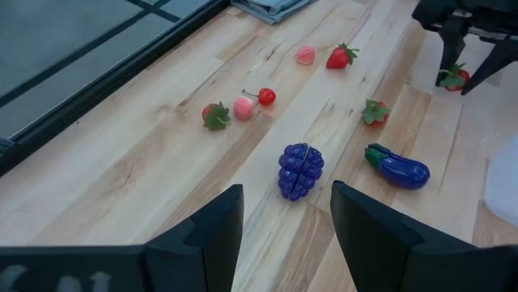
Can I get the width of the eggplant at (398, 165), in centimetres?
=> 3.2 centimetres
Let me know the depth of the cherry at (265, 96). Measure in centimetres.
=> 36.6 centimetres
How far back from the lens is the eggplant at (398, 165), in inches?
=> 11.8 inches
